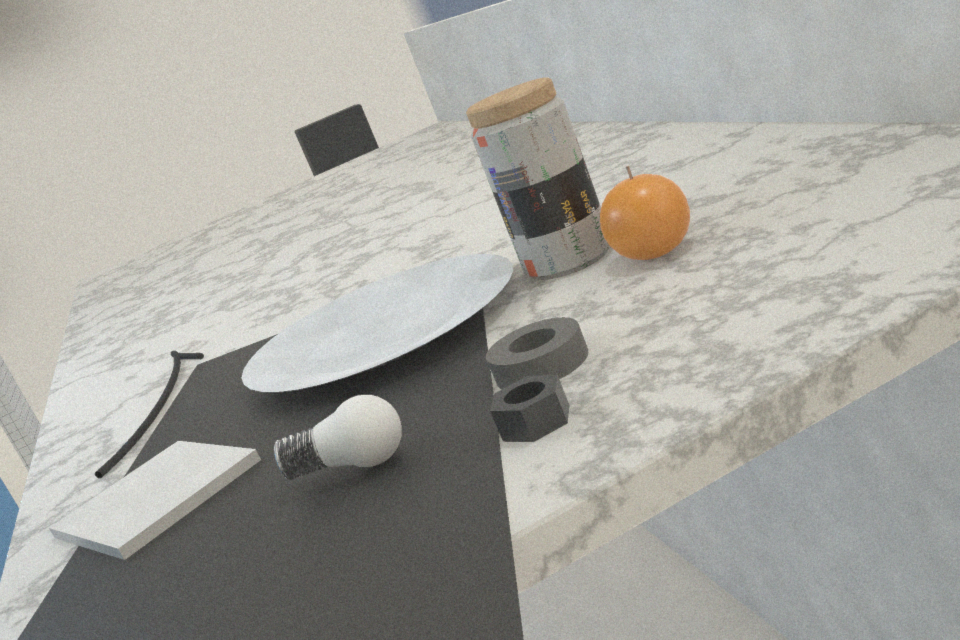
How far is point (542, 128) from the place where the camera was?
75.5cm

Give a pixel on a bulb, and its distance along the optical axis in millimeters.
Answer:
(343, 439), 574 millimeters

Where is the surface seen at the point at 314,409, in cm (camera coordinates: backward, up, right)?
(-72.6, -6.5, -12.0)

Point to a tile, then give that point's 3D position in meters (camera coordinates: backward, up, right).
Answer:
[153, 497], at (-0.660, -0.117, -0.215)

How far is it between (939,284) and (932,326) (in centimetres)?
2.7

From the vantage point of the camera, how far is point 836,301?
567mm

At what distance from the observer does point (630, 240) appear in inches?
28.63

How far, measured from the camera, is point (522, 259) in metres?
0.81

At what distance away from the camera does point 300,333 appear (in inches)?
34.77

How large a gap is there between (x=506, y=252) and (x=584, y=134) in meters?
0.45

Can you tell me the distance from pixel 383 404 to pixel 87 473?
333 millimetres

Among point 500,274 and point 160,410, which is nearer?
point 500,274

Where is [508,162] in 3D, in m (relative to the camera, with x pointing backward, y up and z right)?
(-0.763, 0.120, 0.022)

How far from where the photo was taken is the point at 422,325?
0.80 m

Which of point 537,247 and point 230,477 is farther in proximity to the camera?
point 537,247

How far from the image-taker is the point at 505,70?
159.0cm

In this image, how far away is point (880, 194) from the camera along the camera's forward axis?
0.70 meters

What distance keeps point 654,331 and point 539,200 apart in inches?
7.32

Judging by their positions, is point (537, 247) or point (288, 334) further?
point (288, 334)
